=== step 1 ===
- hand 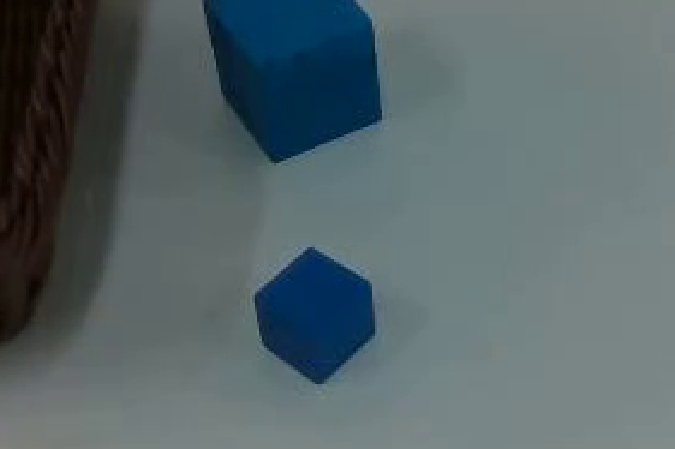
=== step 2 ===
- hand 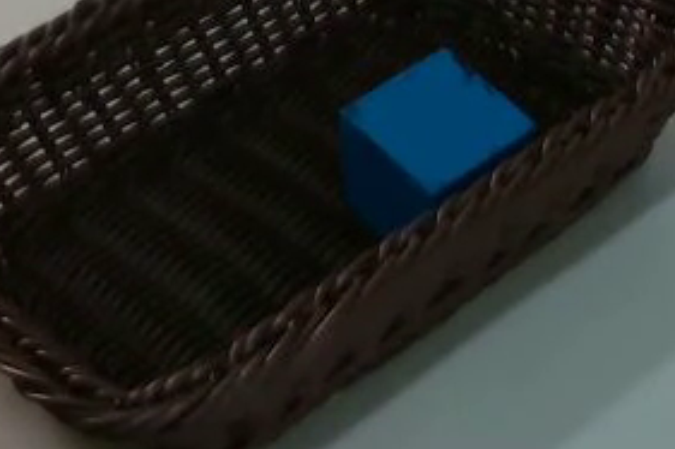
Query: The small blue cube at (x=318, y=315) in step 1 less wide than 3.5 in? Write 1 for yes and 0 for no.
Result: 1
